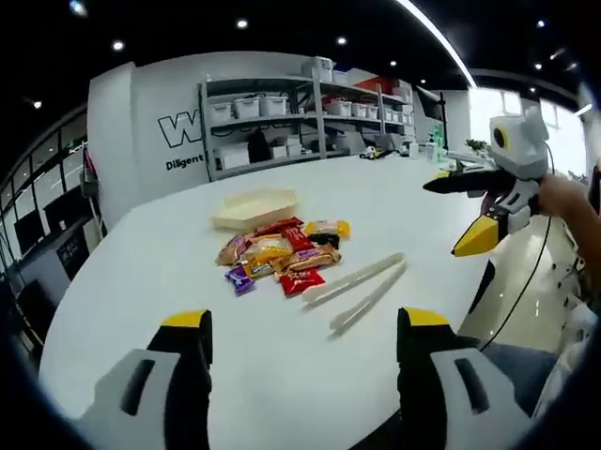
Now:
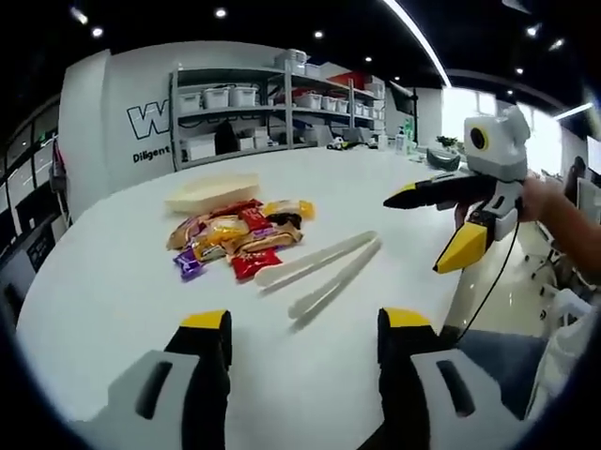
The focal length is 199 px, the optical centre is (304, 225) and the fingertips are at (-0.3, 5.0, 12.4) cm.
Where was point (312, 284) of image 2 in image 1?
[349, 301]
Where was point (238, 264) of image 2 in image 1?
[286, 282]
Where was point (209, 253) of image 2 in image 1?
[259, 271]
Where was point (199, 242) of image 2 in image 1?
[248, 260]
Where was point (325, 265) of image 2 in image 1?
[360, 283]
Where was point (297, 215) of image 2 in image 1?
[335, 236]
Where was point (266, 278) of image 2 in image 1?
[310, 295]
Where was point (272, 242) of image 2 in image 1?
[315, 262]
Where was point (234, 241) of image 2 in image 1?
[281, 260]
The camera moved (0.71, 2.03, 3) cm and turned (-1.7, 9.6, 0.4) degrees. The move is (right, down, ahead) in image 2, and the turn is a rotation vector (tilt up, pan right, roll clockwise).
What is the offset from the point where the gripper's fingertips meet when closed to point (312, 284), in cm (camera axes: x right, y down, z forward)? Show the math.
In image 1: (349, 301)
Lens distortion: small
Without the rotation = (349, 301) rotated by (1.7, -9.6, -0.4) degrees = (315, 292)
Shift in y = 292 - 284 = 8 px, too small to triangulate
Depth ~ 16.5 cm
Right of the camera ~ 0.7 cm
Down from the camera ~ 5.1 cm
From the fingertips = (right, down, depth) - fingertips = (0.7, 5.1, 16.5) - (-0.3, 5.0, 12.4) = (1.0, 0.1, 4.1) cm
Is that point where the fingertips would close? no
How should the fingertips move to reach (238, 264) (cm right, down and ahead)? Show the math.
In image 1: (286, 282)
Lens distortion: too large to triangulate
Depth ~ 17.9 cm
Right of the camera ~ -6.2 cm
Down from the camera ~ 3.8 cm
From the fingertips = (right, down, depth) - fingertips = (-6.2, 3.8, 17.9) - (-0.3, 5.0, 12.4) = (-5.9, -1.2, 5.5) cm
Is that point where the fingertips would close? no
